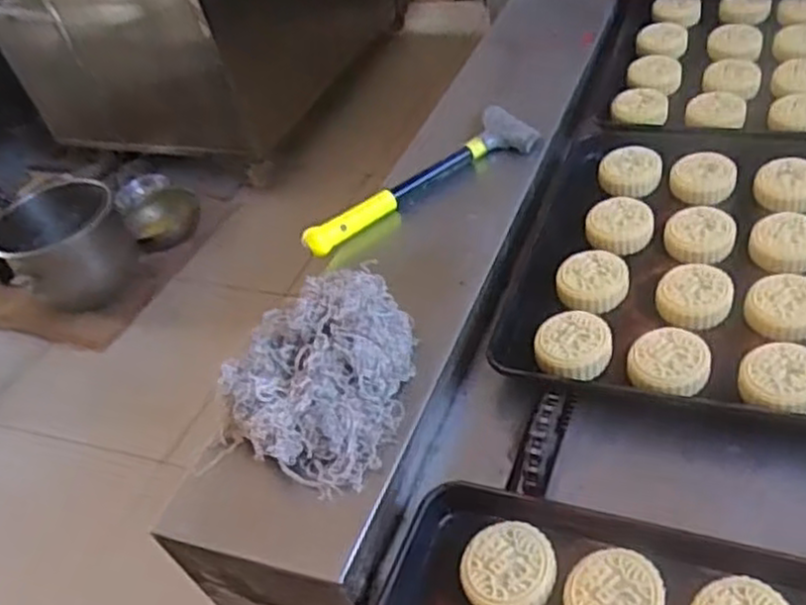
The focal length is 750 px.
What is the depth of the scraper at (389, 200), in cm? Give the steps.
Endpoints: (301, 237), (526, 122)
Actual size ≈ 29.0 cm
Apparent size = √((526 - 301)² + (237 - 122)²) = 253 px
Depth = focal length · actual size / apparent size = 750 · 29.0 / 253 = 86.0 cm
